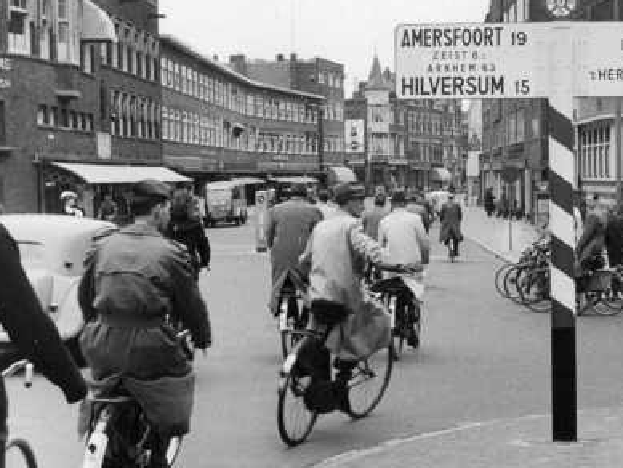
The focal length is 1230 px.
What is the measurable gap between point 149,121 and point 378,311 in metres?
59.4

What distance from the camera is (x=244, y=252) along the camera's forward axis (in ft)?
117

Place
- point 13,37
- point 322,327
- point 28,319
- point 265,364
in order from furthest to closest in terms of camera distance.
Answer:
point 13,37 > point 265,364 > point 322,327 > point 28,319

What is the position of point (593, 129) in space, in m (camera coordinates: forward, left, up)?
(39.66, -9.23, 3.45)

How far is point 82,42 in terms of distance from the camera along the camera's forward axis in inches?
2063

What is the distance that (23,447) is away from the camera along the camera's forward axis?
5.10m

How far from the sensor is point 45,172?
4568 cm

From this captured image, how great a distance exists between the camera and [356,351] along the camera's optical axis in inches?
340

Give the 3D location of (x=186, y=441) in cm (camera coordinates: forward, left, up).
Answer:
(893, 90, -150)

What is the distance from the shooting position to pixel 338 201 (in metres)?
9.84

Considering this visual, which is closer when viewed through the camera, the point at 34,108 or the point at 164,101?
the point at 34,108

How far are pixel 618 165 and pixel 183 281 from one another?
70.3 ft

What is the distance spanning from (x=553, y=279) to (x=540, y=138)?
156ft

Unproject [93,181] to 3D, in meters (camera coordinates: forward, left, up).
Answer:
(49.00, 8.51, 2.04)

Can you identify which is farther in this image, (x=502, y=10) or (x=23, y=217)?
(x=502, y=10)

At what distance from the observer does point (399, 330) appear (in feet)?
44.0

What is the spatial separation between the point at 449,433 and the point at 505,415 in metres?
1.37

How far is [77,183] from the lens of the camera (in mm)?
49276

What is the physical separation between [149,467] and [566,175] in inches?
131

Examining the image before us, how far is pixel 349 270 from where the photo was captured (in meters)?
8.76

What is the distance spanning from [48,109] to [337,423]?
39063 millimetres

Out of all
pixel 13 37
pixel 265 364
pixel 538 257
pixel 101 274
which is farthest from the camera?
pixel 13 37

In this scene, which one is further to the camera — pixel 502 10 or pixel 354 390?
pixel 502 10
